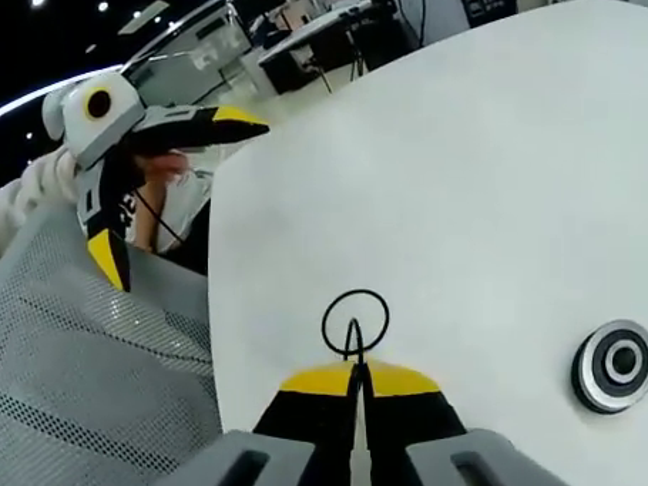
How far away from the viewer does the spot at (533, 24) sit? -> The camera sees the spot at (533, 24) at a depth of 35.3 cm.
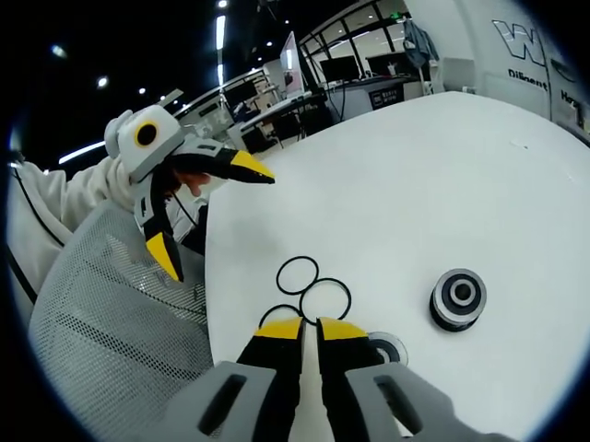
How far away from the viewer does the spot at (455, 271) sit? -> The camera sees the spot at (455, 271) at a depth of 10.5 cm.
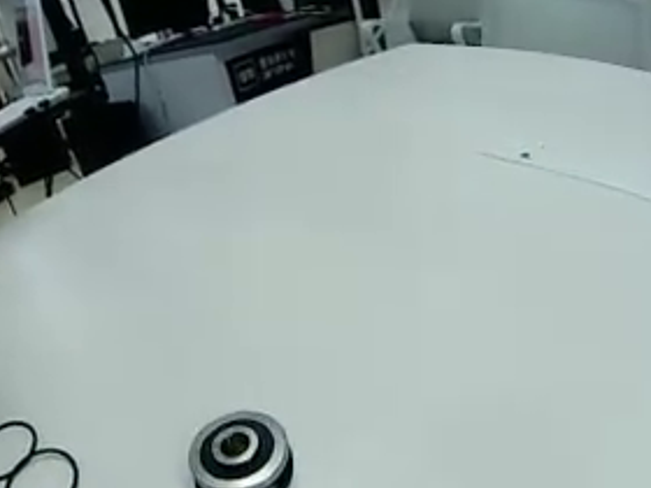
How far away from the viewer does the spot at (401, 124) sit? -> The camera sees the spot at (401, 124) at a depth of 56.4 cm.
